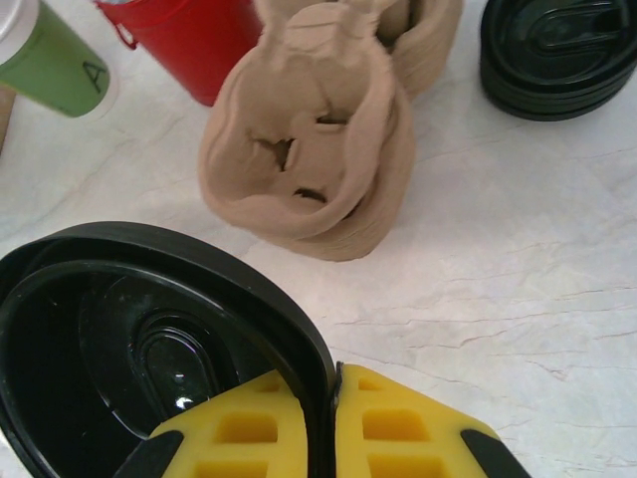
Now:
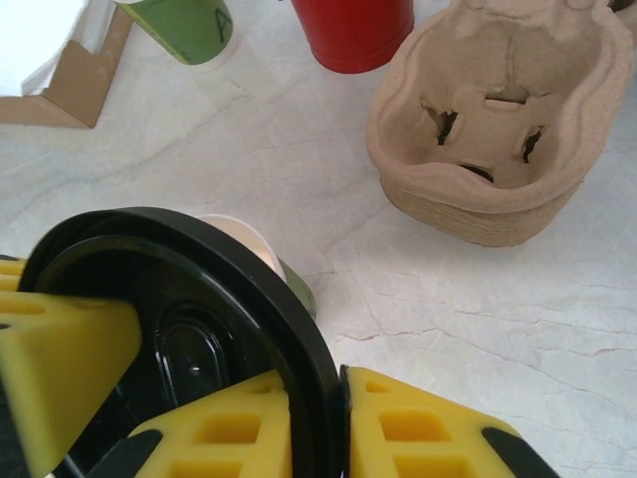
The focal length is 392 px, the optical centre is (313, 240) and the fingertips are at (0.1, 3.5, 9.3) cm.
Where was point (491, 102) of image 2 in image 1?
[318, 125]
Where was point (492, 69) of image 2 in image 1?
[312, 96]
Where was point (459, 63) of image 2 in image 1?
[284, 94]
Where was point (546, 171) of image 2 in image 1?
[338, 193]
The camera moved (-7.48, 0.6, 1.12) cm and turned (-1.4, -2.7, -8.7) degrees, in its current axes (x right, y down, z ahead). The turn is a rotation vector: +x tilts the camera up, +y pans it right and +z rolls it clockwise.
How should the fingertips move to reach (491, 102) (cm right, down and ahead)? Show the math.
Same point in image 1: (318, 125)
Lens distortion: small
Without the rotation = (318, 125) rotated by (1.4, 2.7, 8.7) degrees = (355, 118)
Disparity in x = 355 - 491 = -136 px
Pixels from centre = 355 - 313 = 42 px
Depth = (focal length × move right - pixels from centre × move ahead) / disparity = (392 × (-7.48) - 42 × 1.12) / (-136) = (-2932.16 - 47.04) / (-136) = -2979.2 / (-136) = 21.9 cm
Right of the camera = (x - centre x) × depth / focal length = (491 - 313) × 21.9 / 392 = 9.9 cm
Down from the camera = (y - centre y) × depth / focal length = (102 - 240) × 21.9 / 392 = -7.7 cm
From the fingertips = (right, down, depth) - fingertips = (9.9, -7.7, 21.9) - (0.1, 3.5, 9.3) = (9.8, -11.2, 12.6) cm
Between the fingers? no
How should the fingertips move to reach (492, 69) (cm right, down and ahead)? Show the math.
Same point in image 1: (312, 96)
Lens distortion: small
Without the rotation = (312, 96) rotated by (1.4, 2.7, 8.7) degrees = (353, 88)
Disparity in x = 353 - 492 = -139 px
Pixels from centre = 353 - 313 = 40 px
Depth = (focal length × move right - pixels from centre × move ahead) / disparity = (392 × (-7.48) - 40 × 1.12) / (-139) = (-2932.16 - 44.8) / (-139) = -2976.96 / (-139) = 21.4 cm
Right of the camera = (x - centre x) × depth / focal length = (492 - 313) × 21.4 / 392 = 9.8 cm
Down from the camera = (y - centre y) × depth / focal length = (69 - 240) × 21.4 / 392 = -9.3 cm
From the fingertips = (right, down, depth) - fingertips = (9.8, -9.3, 21.4) - (0.1, 3.5, 9.3) = (9.7, -12.8, 12.1) cm
Between the fingers? no
